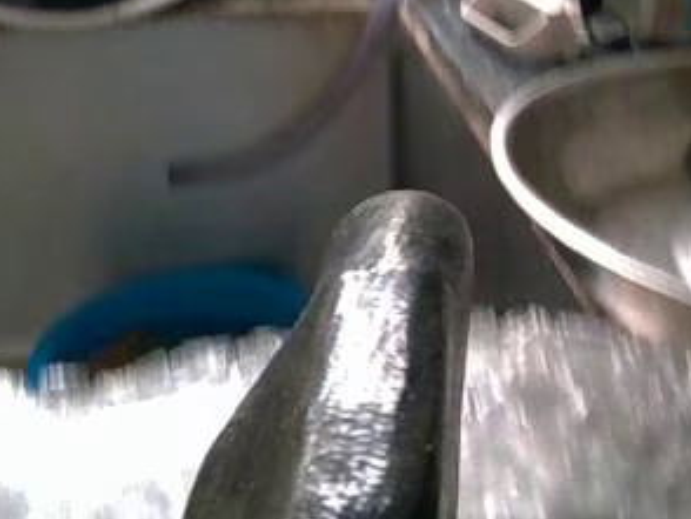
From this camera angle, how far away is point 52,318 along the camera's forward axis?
622 millimetres

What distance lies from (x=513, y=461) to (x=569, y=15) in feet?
0.958

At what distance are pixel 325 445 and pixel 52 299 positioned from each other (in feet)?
1.913

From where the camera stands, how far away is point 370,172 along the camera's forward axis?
1.930 feet

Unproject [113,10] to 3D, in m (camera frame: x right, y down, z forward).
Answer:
(-0.127, -0.138, 0.528)

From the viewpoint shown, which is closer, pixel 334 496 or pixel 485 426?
pixel 334 496

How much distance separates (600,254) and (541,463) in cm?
6.1

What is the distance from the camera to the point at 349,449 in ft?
0.202

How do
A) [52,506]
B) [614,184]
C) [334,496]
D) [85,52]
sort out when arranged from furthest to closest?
[85,52]
[614,184]
[52,506]
[334,496]

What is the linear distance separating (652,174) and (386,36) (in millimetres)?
303

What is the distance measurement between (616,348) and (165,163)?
454mm

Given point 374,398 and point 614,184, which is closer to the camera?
point 374,398

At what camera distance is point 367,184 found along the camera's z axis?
0.591m

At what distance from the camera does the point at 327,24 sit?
546 millimetres

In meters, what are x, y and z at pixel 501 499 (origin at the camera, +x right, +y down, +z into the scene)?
(0.022, 0.033, 0.133)

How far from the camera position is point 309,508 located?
5.9 centimetres

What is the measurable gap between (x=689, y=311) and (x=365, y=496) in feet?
0.399

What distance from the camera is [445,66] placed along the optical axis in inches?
16.38

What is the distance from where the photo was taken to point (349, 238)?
9.1 centimetres

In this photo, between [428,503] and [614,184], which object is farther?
[614,184]

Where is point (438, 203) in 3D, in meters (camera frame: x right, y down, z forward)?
(0.010, -0.006, 0.097)

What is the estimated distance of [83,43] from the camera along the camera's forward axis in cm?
54.3

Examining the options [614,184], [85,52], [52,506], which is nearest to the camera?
[52,506]
